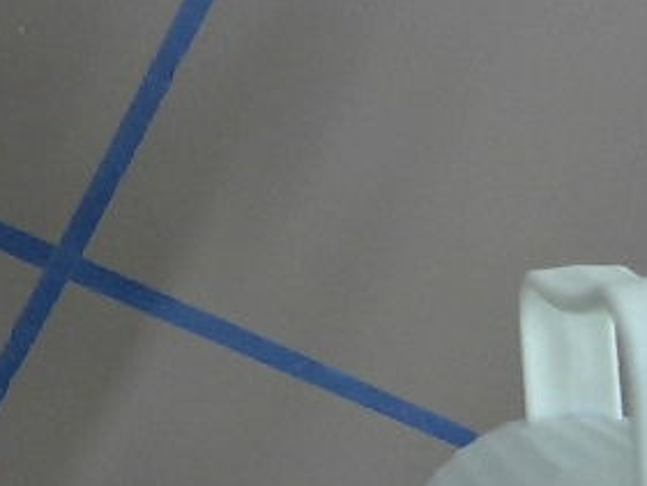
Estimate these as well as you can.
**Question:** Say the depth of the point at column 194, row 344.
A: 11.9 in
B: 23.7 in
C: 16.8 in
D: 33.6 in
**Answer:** C

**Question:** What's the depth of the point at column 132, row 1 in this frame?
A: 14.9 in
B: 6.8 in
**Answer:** A

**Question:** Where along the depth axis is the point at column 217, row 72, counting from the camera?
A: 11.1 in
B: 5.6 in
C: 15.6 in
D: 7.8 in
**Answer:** C

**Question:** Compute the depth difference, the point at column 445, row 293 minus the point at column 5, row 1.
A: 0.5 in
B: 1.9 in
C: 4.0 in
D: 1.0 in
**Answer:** C

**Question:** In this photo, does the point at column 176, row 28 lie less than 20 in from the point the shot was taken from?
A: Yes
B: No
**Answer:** A

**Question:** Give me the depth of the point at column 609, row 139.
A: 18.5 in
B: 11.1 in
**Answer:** A

